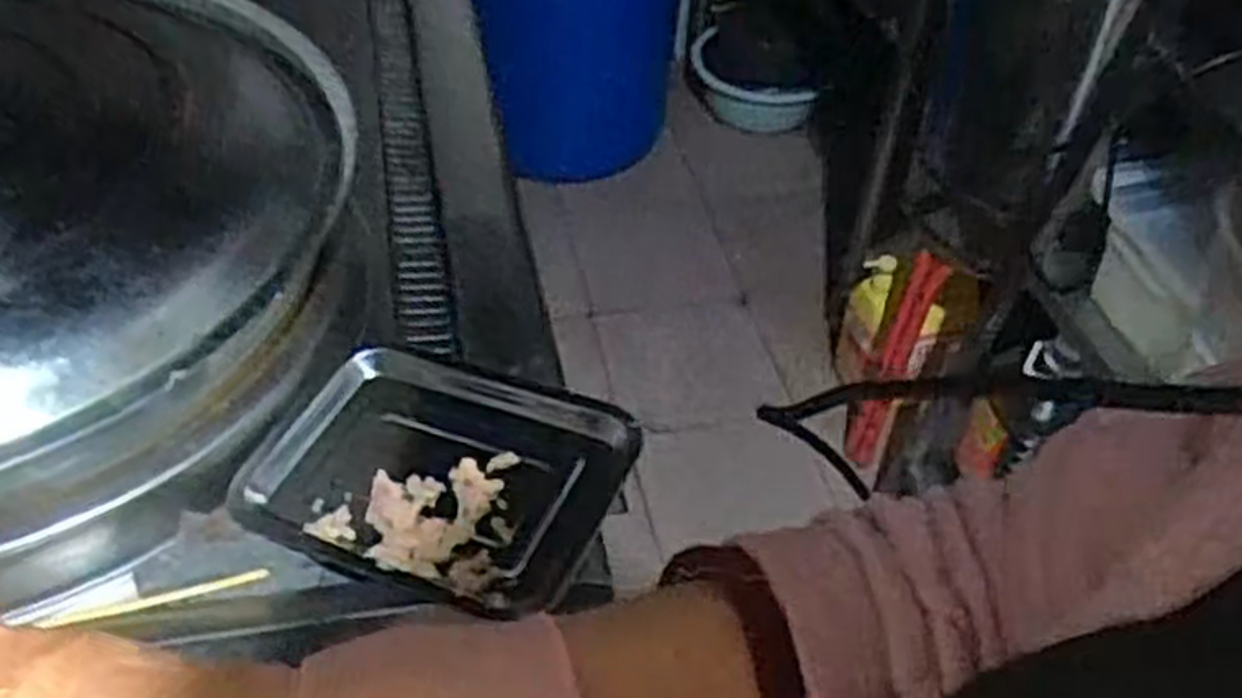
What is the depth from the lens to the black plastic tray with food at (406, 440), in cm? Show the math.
Opposite edges: (266, 437), (598, 532)
True size across the line of sight: about 24.1 cm
Size in the image = sqrt((598 - 266)^2 + (532 - 437)^2) = 345 px
Focal length: about 1110 px
Depth = focal length * true size / size in the image = 1110 * 24.1 / 345 = 77.5 cm
